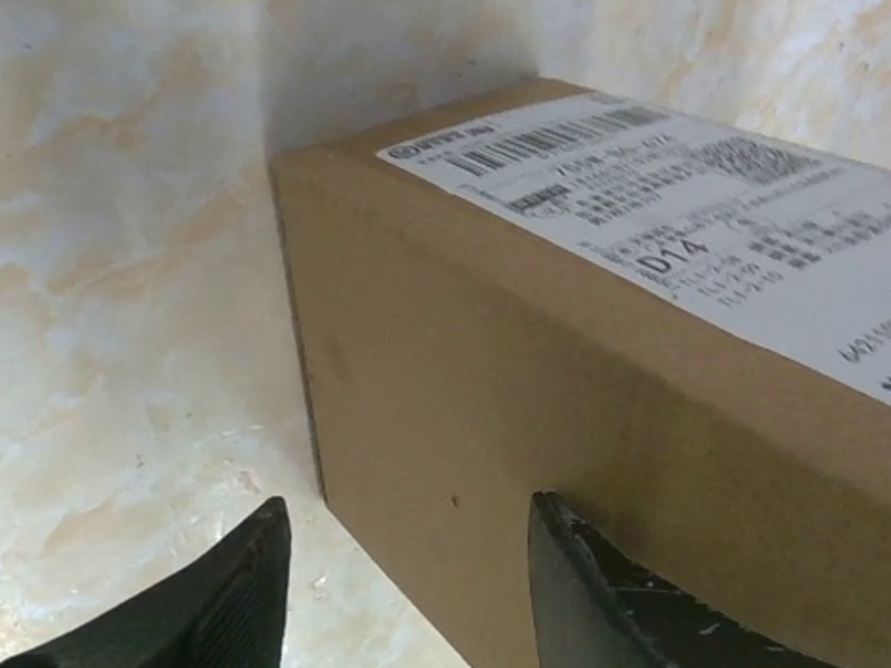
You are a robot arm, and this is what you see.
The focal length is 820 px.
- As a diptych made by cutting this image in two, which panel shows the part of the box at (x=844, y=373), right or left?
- Right
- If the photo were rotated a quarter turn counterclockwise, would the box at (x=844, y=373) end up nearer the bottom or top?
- Top
